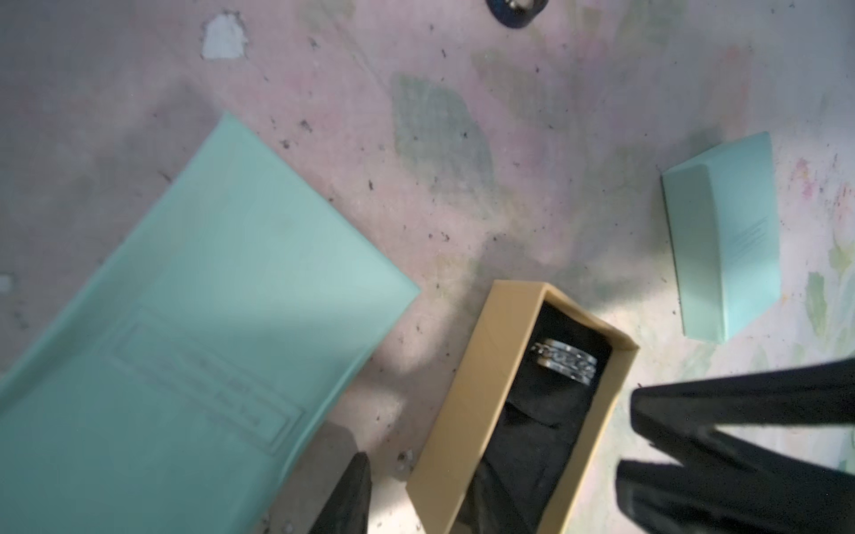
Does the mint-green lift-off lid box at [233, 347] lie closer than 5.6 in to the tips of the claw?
Yep
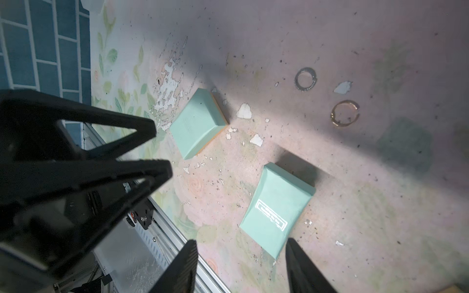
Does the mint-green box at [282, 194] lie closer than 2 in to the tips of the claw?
Nope
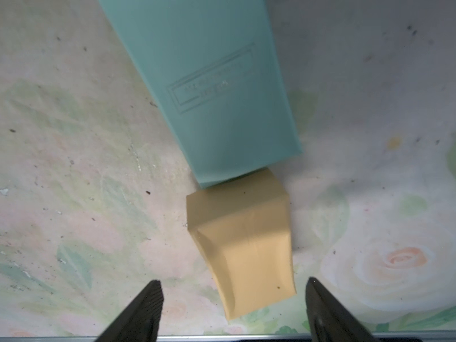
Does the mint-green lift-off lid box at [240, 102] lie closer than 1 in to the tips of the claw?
Nope
